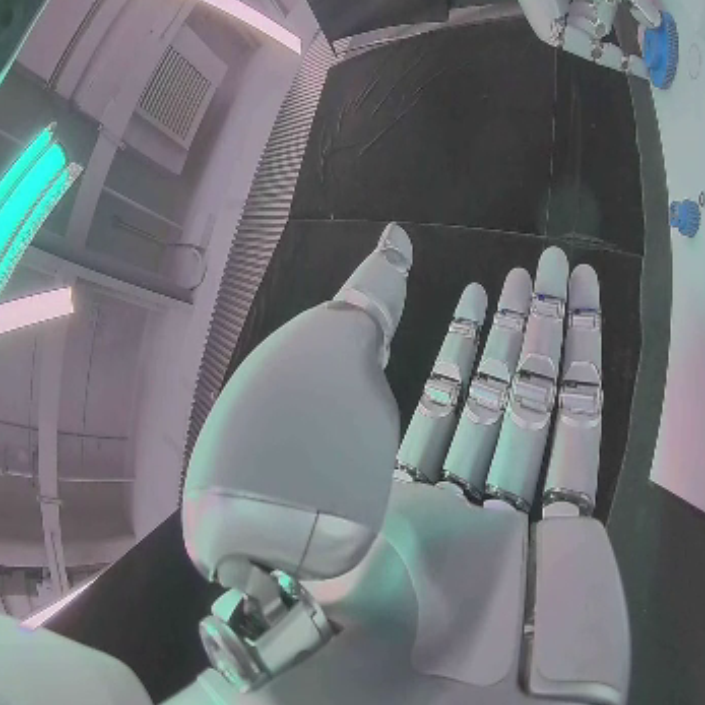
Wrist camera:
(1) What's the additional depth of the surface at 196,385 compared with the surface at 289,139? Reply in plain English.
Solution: Around 1.0 ft, I think.
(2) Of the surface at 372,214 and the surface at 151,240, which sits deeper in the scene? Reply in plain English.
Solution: I think the surface at 151,240.
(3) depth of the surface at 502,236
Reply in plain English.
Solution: Roughly 2.0 ft.
